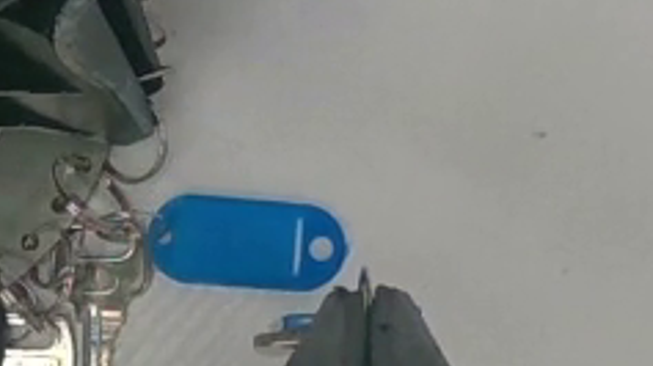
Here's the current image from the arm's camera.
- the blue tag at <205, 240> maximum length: 0.049 meters.
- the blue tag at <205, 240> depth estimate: 0.265 meters.
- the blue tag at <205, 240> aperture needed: 0.022 meters.
